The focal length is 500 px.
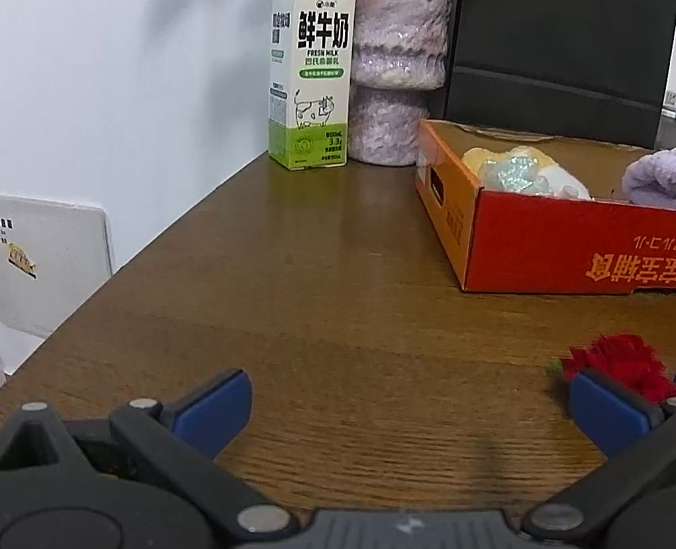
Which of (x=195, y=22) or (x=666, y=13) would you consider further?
(x=195, y=22)

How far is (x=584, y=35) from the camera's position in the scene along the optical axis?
17.98 inches

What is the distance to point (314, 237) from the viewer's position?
15.14 inches

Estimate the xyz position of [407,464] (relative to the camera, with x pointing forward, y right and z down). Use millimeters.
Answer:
(192, 27, 78)

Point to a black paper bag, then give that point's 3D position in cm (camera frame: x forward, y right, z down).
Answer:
(562, 31), at (46.2, 24.0, -26.8)

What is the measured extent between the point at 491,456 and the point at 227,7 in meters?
0.667

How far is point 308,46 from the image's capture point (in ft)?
1.569

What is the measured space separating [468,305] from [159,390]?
18.8 centimetres

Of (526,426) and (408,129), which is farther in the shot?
(408,129)

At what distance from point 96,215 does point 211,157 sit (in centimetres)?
26.6

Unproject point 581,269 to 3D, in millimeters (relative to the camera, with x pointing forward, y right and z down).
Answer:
(305, 160, -2)

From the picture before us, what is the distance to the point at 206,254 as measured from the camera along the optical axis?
0.352 meters

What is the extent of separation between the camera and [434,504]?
0.569 feet

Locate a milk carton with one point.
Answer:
[312, 64]

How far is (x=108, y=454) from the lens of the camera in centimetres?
9.0

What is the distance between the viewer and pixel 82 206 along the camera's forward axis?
824 millimetres

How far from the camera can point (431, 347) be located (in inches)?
10.42

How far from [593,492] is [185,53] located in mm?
754
